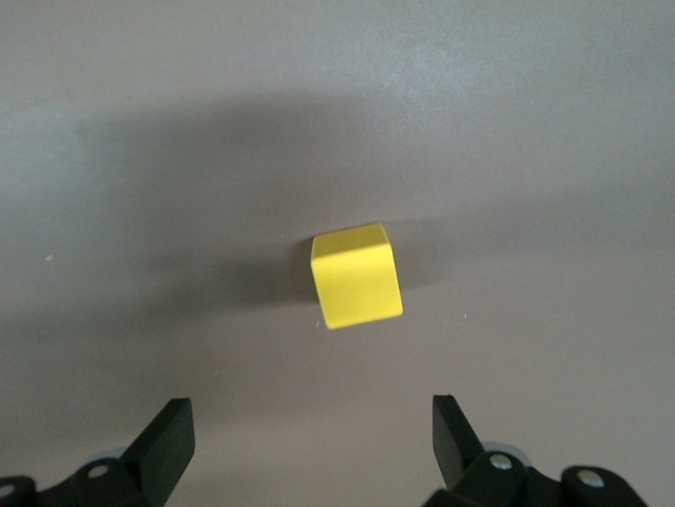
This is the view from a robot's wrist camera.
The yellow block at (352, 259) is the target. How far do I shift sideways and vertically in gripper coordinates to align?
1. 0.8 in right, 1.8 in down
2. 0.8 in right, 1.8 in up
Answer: 2.
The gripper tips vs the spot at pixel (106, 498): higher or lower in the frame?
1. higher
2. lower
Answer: 1.
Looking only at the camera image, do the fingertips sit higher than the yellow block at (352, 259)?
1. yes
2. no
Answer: 2.
